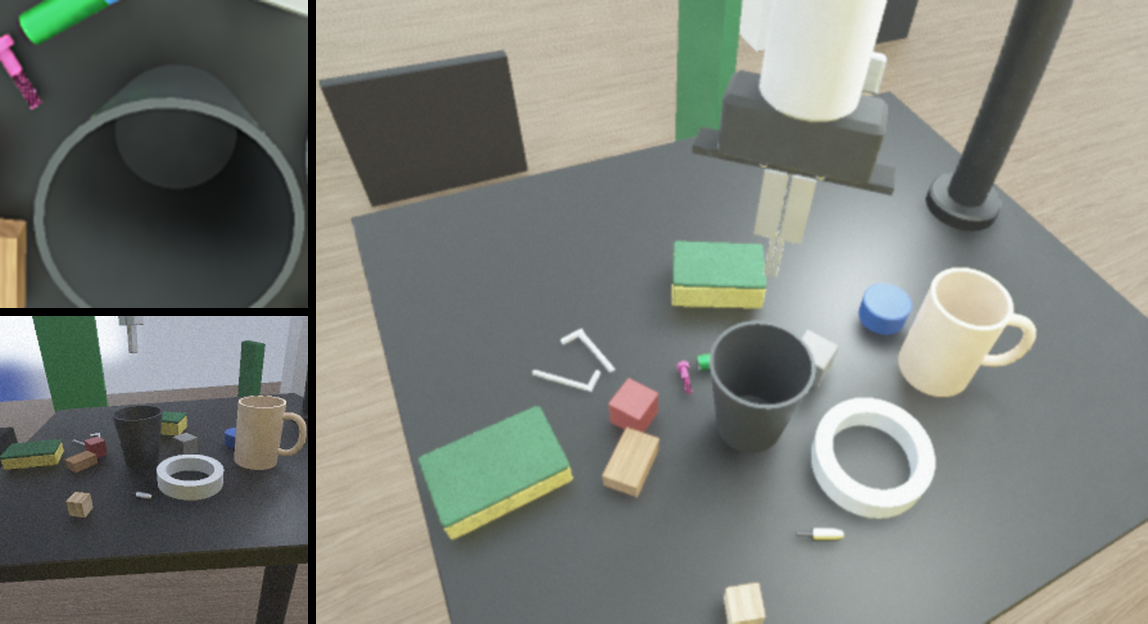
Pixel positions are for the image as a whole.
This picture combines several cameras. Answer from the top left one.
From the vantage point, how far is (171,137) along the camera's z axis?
299 millimetres

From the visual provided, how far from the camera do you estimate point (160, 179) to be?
12.07 inches

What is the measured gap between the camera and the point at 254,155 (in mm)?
262

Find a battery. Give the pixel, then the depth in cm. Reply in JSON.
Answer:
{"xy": [79, 1], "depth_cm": 27.0}

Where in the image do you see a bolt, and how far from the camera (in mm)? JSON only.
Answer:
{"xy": [14, 68], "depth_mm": 287}

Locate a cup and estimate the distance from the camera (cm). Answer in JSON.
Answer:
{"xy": [170, 209], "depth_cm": 29.3}

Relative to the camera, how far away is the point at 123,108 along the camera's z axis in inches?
7.85

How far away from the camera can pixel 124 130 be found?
29.9cm

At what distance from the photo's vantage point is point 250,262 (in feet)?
0.782
